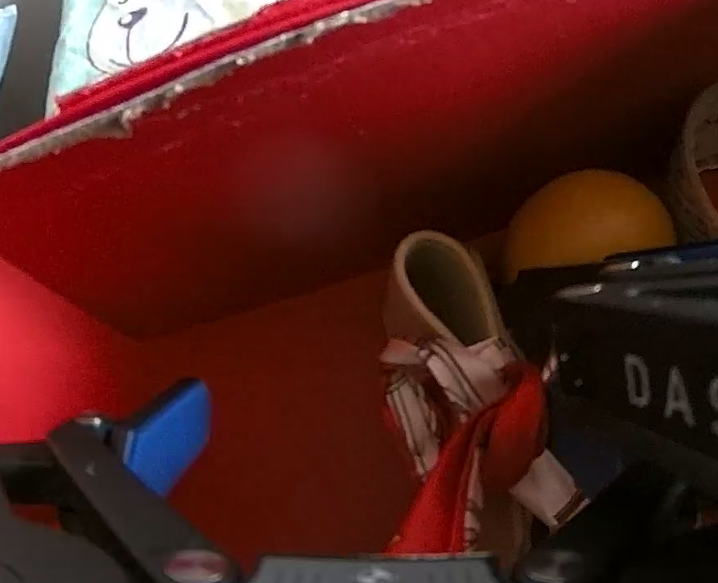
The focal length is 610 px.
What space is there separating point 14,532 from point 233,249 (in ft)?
0.451

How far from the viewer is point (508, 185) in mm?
199

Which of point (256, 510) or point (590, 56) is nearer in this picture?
point (590, 56)

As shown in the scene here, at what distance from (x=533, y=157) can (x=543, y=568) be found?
0.492ft

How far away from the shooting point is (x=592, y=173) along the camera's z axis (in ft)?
0.579

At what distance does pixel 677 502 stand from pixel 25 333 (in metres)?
0.170

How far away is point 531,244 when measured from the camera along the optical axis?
0.177 metres

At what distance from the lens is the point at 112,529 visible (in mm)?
69

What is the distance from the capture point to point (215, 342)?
0.773 ft

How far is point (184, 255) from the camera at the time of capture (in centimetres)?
18.8

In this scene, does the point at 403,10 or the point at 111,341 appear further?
the point at 111,341

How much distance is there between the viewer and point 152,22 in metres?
0.326

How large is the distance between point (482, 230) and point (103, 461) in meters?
0.167

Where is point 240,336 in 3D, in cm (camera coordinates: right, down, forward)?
(-4.6, 1.8, 23.5)

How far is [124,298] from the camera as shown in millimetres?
202

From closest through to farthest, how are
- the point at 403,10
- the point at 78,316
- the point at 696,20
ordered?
the point at 403,10, the point at 696,20, the point at 78,316

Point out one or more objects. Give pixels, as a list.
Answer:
- patterned cloth (475, 418)

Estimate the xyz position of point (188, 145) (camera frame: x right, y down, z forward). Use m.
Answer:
(-0.042, -0.035, 0.141)
